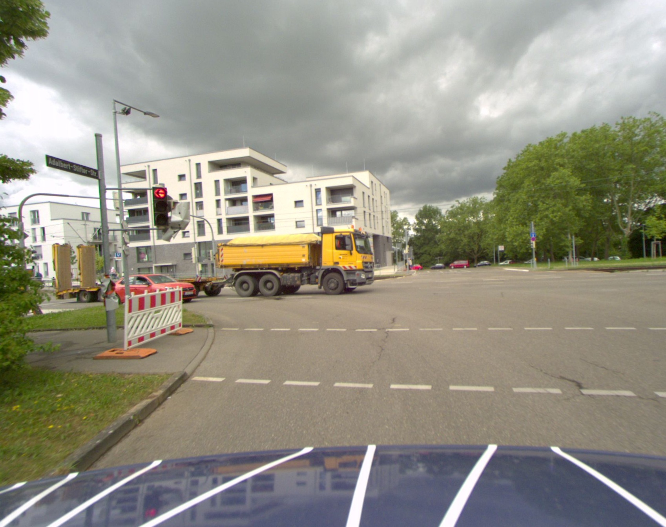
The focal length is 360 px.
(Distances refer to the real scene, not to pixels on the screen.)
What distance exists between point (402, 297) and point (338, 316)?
5.26 metres

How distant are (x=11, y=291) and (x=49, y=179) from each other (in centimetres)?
222

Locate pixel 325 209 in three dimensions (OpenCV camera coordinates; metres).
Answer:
(-0.67, -7.38, 49.63)

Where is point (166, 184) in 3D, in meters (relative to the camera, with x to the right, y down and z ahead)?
(-24.87, -12.07, 58.11)

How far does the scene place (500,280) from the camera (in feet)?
71.5

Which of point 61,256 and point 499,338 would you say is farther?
point 61,256

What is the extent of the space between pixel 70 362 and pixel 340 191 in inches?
1809

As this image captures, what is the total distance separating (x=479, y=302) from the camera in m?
11.7

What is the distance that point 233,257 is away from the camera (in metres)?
18.4

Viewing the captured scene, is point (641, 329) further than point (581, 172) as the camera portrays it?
No

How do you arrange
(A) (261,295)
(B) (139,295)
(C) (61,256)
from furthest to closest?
1. (C) (61,256)
2. (A) (261,295)
3. (B) (139,295)

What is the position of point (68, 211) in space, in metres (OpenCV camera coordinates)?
(-45.67, -9.06, 68.65)

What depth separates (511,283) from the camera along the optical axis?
18.3m

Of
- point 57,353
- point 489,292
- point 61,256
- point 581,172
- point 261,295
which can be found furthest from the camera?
point 581,172

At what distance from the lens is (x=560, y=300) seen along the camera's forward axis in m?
10.8

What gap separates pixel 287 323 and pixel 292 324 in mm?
234

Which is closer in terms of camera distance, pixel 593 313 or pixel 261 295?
pixel 593 313

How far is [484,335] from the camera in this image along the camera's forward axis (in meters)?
7.10

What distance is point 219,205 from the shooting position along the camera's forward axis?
55.7 meters

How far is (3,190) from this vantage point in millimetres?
8707

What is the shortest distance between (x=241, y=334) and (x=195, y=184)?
2070 inches

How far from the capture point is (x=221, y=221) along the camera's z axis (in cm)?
5606

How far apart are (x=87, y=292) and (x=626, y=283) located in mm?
27795
